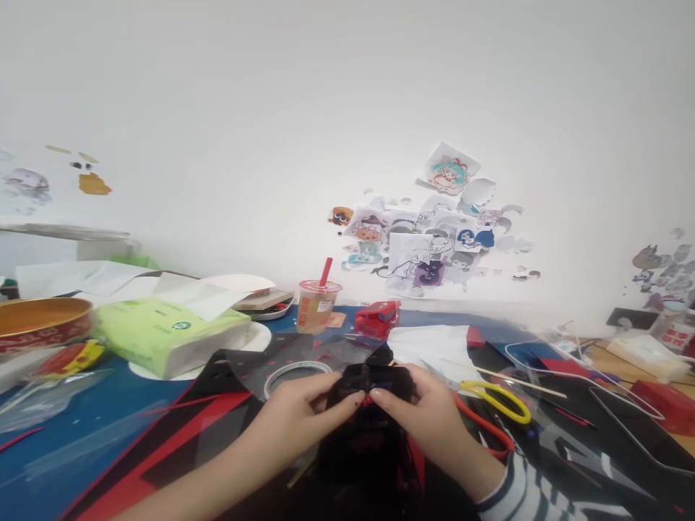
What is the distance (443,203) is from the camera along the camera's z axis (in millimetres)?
577

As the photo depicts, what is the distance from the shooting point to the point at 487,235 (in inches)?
22.49

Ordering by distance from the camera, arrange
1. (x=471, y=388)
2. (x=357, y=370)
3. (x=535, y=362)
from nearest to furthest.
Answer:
(x=357, y=370) < (x=471, y=388) < (x=535, y=362)

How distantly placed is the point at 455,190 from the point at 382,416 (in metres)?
0.614

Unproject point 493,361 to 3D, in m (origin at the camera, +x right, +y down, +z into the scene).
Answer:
(0.278, 0.260, 0.391)

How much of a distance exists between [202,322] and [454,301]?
593mm

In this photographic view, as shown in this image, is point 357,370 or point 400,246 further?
point 400,246

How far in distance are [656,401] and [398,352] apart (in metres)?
0.510

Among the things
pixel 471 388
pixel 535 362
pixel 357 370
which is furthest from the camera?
pixel 535 362

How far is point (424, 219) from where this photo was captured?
59.5 cm

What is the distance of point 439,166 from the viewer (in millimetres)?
547

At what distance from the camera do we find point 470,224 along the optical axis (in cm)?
57.9

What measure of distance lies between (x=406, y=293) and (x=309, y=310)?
0.299 meters

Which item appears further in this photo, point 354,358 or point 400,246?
point 400,246

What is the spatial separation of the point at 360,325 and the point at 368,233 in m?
0.311

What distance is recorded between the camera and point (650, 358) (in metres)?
0.453

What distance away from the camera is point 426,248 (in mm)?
613

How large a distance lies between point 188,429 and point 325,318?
0.260 metres

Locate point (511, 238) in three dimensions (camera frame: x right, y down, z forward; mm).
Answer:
(473, -85, 577)

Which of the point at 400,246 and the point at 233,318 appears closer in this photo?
the point at 233,318

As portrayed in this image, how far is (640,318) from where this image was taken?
61.0 cm

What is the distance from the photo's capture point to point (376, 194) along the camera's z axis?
0.602 metres

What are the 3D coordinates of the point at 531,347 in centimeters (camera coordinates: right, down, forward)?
(44.6, 28.5, 47.4)
